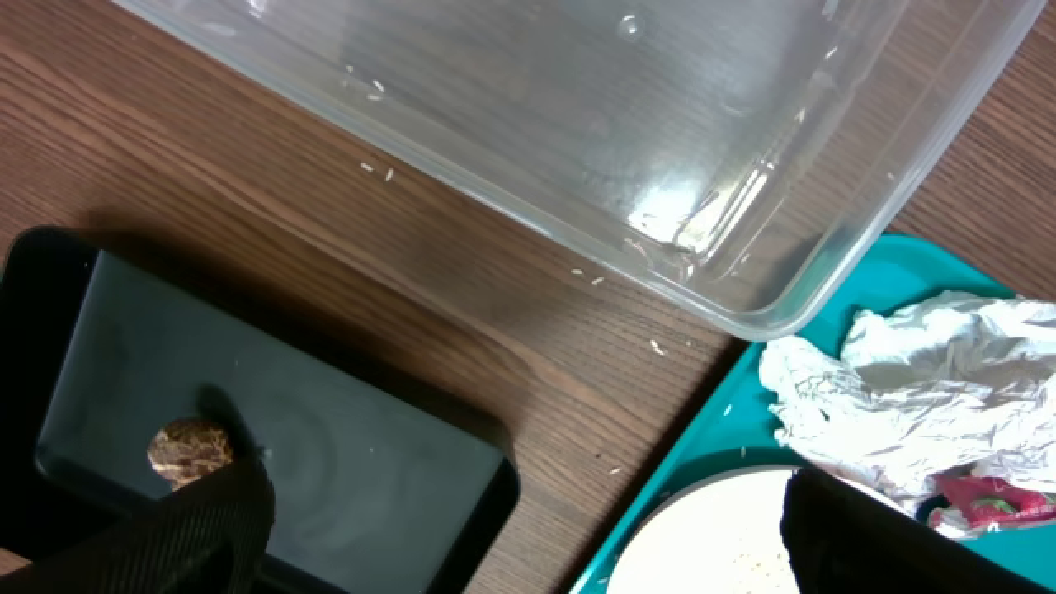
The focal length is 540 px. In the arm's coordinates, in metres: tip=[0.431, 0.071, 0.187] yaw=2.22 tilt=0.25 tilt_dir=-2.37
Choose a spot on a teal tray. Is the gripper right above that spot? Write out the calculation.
Teal tray: pixel (908, 271)
Going straight down, the gripper lands at: (538, 286)
Offset right in the image ≈ 0.184 m
Offset up in the image ≈ 0.013 m
Image right, in the arm's axes = (cos(yaw), sin(yaw)) = (cos(2.22), sin(2.22)) = (-0.605, 0.797)
Image up, in the arm's axes = (-sin(yaw), cos(yaw)) = (-0.797, -0.605)
Move = offset right * image right + offset up * image up = 0.184 * (-0.605, 0.797) + 0.013 * (-0.797, -0.605) = (-0.122, 0.139) m
New position = tip + move = (0.431, 0.071) + (-0.122, 0.139) = (0.309, 0.210) m
Distance to move = sqrt((-0.122)^2 + 0.139^2) = 0.185 m
Lined up (within 0.02 m)? 0.185 >= 0.02, so no
